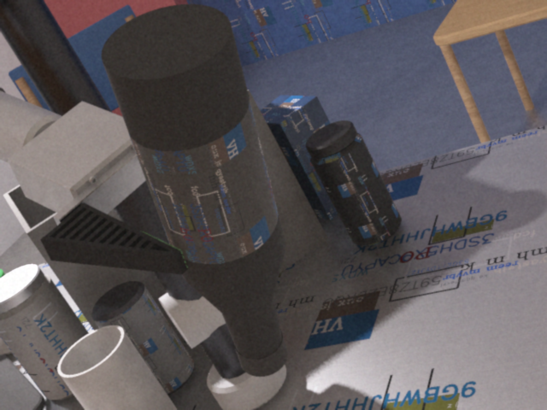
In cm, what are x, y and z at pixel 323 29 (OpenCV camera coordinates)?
(24.8, -87.1, 454.6)

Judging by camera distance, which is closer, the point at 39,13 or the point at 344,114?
the point at 39,13

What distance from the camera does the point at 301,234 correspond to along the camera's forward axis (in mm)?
1138

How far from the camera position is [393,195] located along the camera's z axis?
1173 millimetres

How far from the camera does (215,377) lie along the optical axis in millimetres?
938

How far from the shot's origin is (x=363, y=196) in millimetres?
1053

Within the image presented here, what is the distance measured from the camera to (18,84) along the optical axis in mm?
2754

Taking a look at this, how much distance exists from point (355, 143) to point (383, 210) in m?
0.089

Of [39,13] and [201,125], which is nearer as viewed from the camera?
[201,125]

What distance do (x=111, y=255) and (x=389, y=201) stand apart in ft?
2.079

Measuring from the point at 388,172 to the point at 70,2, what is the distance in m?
3.421

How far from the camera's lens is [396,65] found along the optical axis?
3814 millimetres

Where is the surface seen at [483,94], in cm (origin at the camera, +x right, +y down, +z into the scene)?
(72.5, -38.2, 316.4)

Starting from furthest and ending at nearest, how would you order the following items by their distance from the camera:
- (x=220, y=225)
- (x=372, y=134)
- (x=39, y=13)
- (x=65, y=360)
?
(x=372, y=134), (x=65, y=360), (x=39, y=13), (x=220, y=225)

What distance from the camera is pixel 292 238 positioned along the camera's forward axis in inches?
44.68

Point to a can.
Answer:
(146, 332)

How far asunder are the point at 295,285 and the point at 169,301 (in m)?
0.245

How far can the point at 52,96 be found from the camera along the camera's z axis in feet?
2.599
